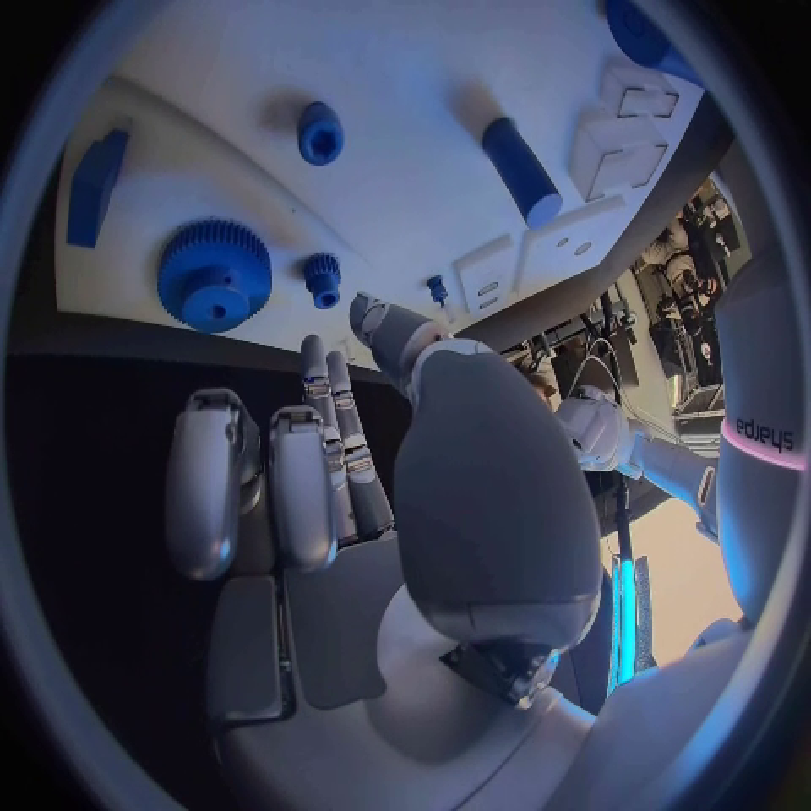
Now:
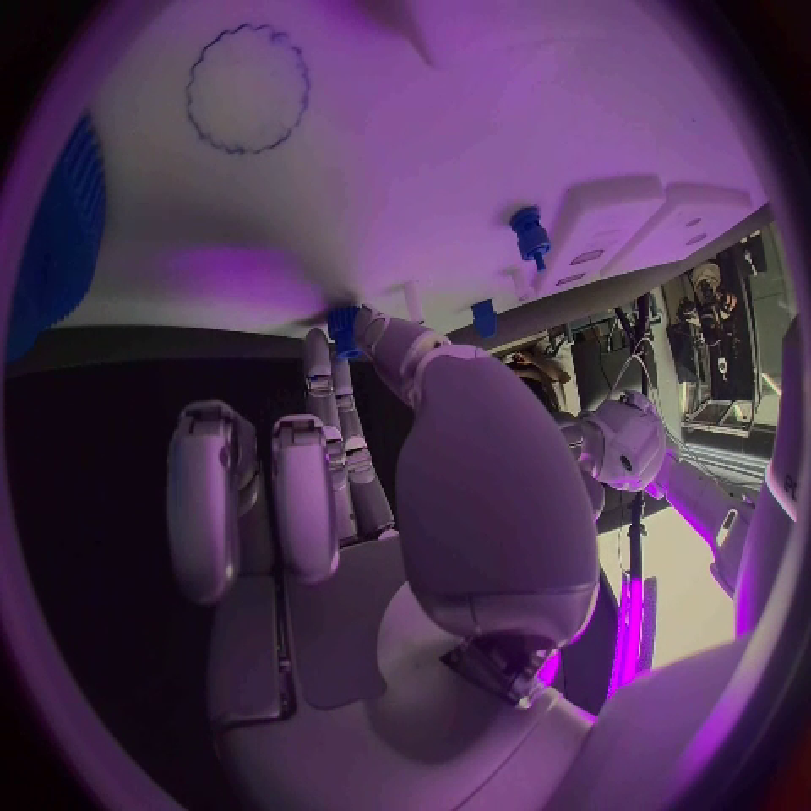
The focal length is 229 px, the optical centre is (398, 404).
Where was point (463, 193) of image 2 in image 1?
[397, 281]
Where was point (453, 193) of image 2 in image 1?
[392, 282]
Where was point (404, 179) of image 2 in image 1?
[370, 282]
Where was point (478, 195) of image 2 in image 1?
[404, 279]
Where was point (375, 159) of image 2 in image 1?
[358, 278]
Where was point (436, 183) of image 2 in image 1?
[384, 280]
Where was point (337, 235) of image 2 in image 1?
[344, 305]
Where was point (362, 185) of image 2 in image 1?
[354, 287]
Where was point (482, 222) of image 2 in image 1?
[411, 288]
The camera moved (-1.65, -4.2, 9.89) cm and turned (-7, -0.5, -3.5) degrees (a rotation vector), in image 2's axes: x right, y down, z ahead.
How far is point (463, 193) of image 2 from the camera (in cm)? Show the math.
Same point in image 1: (397, 281)
Lens distortion: too large to triangulate
Estimated depth ≈ 6.5 cm
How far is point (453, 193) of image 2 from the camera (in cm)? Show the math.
Same point in image 1: (392, 282)
Lens distortion: too large to triangulate
Estimated depth ≈ 6.4 cm
